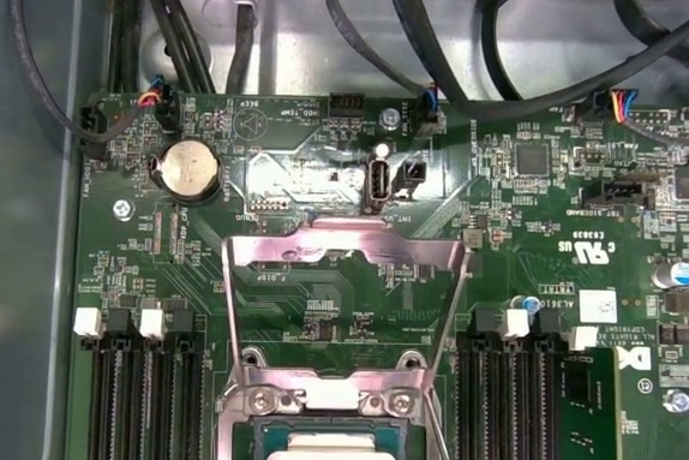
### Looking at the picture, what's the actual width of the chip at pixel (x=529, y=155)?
Approximately 1.1 centimeters.

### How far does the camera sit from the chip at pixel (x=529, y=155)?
Approximately 17.1 centimeters.

